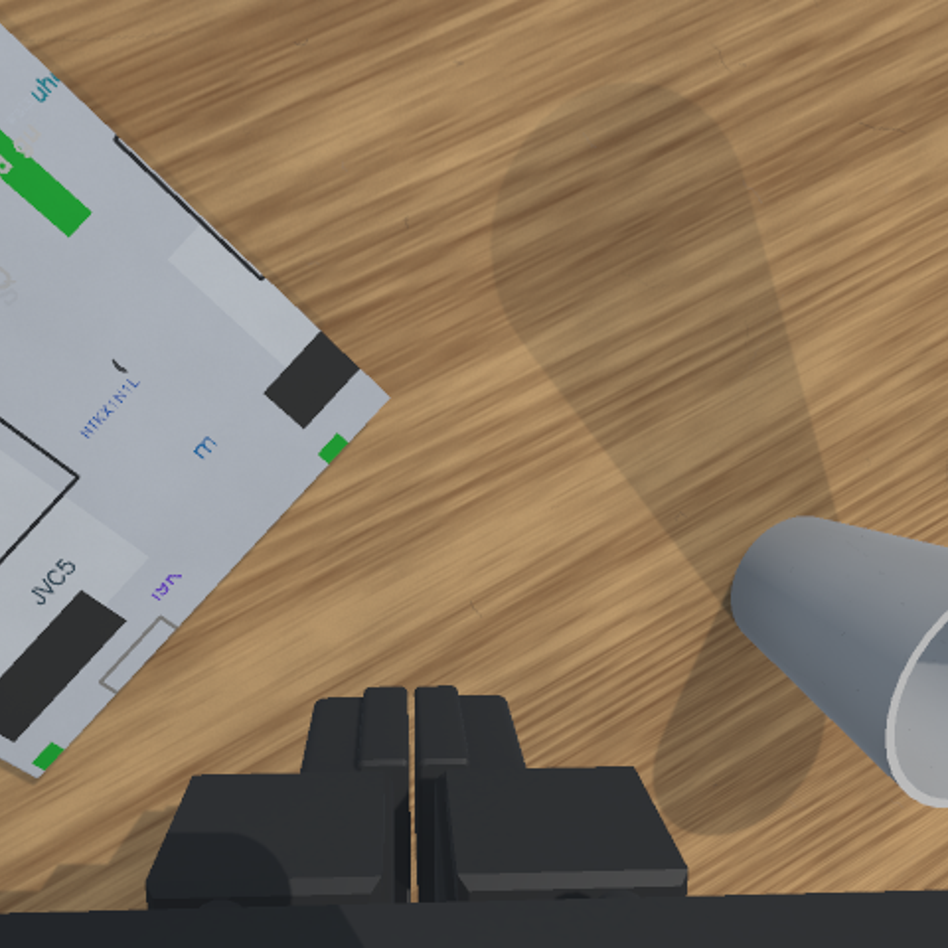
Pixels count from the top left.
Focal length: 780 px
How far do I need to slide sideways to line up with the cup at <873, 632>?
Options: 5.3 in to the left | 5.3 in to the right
5.3 in to the right

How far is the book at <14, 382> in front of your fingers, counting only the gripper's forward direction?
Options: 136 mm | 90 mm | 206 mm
90 mm

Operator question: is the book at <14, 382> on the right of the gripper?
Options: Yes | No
No

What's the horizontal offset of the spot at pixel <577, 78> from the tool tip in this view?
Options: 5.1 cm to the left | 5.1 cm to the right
5.1 cm to the right

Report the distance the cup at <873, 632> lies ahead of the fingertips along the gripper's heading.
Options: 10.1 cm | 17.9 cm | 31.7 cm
10.1 cm

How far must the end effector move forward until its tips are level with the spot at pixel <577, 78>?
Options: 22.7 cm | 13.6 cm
13.6 cm

